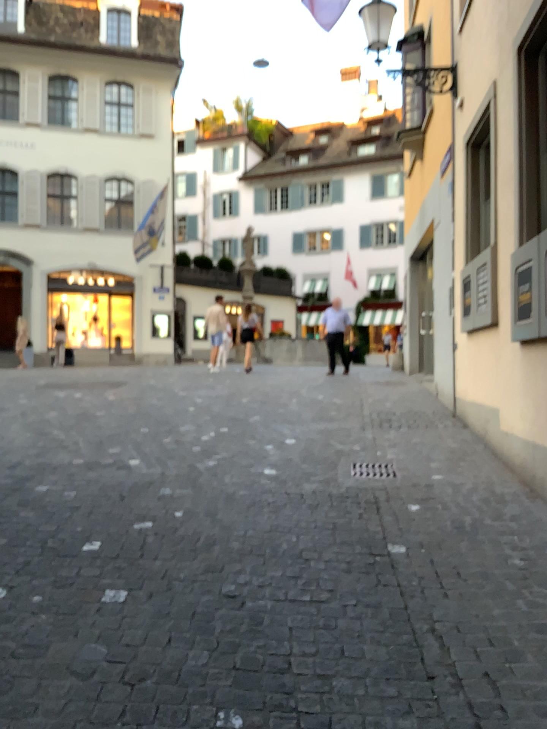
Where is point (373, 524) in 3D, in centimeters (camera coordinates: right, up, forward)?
(62, -104, 380)

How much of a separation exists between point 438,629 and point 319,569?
2.33ft

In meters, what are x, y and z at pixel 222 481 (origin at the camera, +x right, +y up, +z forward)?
(-0.37, -0.91, 4.48)

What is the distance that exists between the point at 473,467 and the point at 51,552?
331 cm

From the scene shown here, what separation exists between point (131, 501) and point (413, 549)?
1.80 m

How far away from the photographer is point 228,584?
2918 millimetres

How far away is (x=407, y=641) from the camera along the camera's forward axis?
250 centimetres

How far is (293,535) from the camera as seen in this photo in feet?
11.7

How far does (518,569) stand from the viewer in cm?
314

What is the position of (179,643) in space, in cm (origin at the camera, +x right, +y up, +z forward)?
(-36, -113, 241)

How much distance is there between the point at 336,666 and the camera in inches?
91.1

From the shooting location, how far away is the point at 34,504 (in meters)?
3.88

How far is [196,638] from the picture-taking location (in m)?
2.45

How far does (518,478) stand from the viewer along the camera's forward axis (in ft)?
15.3

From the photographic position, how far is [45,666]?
2244mm
